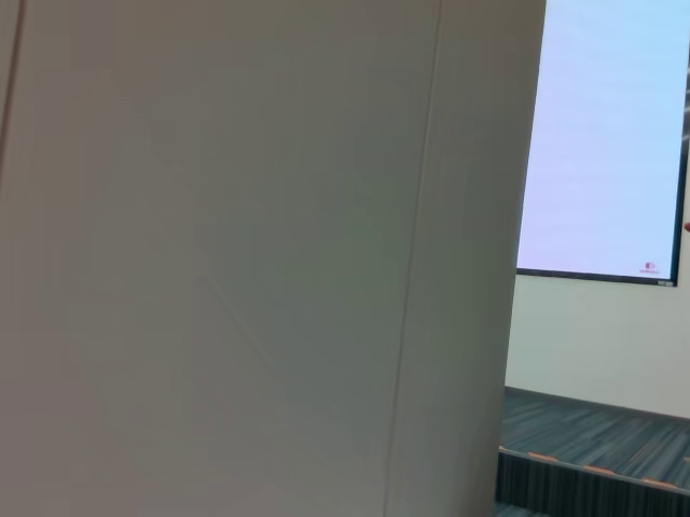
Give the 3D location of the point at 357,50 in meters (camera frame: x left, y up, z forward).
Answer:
(-0.016, 0.169, 0.525)

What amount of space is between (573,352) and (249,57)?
4.579 meters

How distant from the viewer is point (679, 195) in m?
4.358

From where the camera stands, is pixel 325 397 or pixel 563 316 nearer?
pixel 325 397

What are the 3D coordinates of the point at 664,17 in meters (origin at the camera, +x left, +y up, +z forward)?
(-2.193, 1.640, 4.447)

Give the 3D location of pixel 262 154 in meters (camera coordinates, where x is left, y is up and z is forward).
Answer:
(0.051, 0.072, 0.441)

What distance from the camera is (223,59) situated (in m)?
0.403

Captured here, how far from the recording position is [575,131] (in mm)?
4633

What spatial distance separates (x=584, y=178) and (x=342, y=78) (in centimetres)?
445.3

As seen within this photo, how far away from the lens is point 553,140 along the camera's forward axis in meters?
4.691

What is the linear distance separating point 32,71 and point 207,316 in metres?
0.172

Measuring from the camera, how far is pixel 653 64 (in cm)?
445.4

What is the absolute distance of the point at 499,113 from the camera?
2.692 ft

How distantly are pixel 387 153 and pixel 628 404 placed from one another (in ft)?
14.545

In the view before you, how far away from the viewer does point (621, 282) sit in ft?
14.760

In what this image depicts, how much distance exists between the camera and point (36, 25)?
0.304 metres

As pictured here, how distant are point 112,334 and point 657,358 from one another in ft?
15.227

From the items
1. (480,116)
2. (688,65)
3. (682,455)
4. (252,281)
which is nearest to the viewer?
(252,281)

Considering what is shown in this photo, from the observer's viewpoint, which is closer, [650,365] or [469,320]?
[469,320]

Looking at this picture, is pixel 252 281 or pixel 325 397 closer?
pixel 252 281

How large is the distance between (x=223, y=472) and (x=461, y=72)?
484 mm

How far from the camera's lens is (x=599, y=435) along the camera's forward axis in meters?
3.731

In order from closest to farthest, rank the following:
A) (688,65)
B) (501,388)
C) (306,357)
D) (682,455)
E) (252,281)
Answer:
(252,281), (306,357), (501,388), (682,455), (688,65)
